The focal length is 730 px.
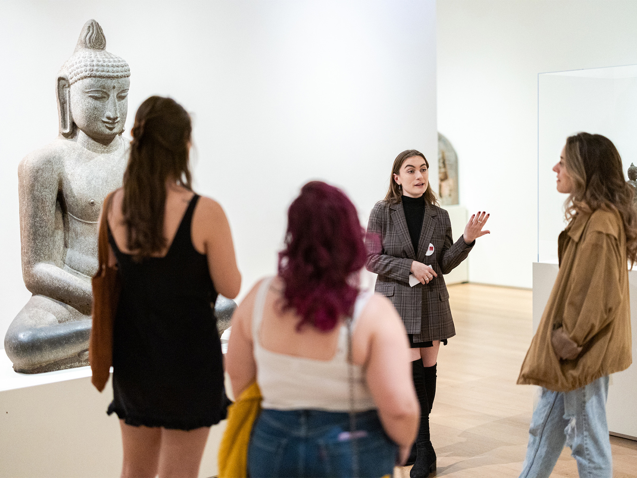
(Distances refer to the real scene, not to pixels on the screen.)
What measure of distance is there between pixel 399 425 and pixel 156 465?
34.5 inches

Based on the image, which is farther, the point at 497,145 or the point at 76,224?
the point at 497,145

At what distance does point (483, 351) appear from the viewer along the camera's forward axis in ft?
19.6

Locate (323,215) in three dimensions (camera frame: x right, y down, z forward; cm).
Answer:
(1, -5, 154)

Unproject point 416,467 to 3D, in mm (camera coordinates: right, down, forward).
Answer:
(451, 1046, 3372)

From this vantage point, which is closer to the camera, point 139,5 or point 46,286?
point 46,286

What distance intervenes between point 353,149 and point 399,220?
2440 mm

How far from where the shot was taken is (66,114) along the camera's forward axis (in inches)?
134

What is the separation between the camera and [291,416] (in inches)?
61.1

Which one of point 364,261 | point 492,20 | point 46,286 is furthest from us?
point 492,20

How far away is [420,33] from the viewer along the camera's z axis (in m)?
5.90

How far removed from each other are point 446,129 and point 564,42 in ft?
6.78

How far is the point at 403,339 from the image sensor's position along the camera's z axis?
1522 millimetres

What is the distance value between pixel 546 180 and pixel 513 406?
4.65 ft

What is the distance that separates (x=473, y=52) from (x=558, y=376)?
773 centimetres

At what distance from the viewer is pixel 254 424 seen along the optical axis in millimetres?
1635

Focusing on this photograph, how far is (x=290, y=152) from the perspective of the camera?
211 inches

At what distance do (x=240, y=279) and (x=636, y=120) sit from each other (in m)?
2.69

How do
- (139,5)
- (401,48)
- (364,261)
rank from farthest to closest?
(401,48), (139,5), (364,261)

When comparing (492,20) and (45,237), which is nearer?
(45,237)

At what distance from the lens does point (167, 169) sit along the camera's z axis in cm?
189

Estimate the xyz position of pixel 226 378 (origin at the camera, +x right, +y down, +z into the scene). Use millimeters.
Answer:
(-449, 679, 3581)

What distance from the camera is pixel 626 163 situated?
3903mm
